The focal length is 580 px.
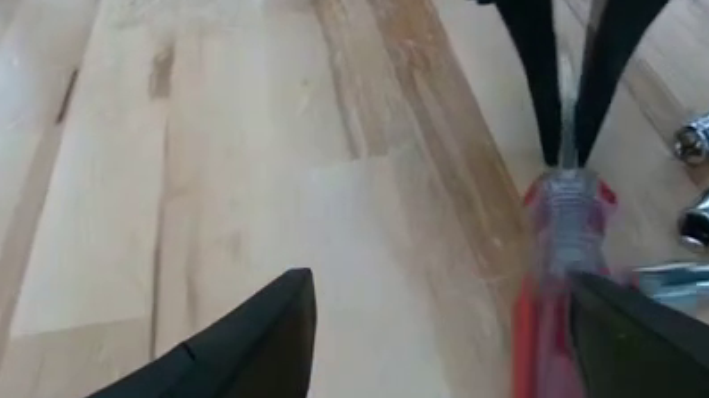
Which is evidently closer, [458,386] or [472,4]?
[458,386]

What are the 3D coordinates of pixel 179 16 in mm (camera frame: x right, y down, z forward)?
(-93, -97, 314)

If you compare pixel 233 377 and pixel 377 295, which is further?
pixel 377 295

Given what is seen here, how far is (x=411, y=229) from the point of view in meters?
0.209

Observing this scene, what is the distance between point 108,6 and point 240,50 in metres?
0.091

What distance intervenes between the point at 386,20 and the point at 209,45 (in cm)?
9.1

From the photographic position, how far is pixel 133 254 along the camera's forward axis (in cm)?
20.9

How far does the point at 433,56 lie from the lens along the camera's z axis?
0.916ft

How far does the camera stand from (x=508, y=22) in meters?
0.203

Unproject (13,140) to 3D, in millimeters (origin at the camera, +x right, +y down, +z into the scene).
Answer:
(-145, -25, 254)

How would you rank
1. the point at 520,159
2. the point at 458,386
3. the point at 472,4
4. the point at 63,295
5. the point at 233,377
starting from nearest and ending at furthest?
the point at 233,377 < the point at 458,386 < the point at 63,295 < the point at 520,159 < the point at 472,4

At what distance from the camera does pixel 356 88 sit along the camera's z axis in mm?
265

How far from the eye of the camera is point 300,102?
26.1 cm

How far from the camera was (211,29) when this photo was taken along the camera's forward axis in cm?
30.3

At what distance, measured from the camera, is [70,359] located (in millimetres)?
183

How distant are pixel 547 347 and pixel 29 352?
0.517 ft

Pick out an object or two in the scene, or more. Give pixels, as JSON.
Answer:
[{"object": "handle", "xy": [559, 357]}]

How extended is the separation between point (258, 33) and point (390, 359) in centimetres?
19.1
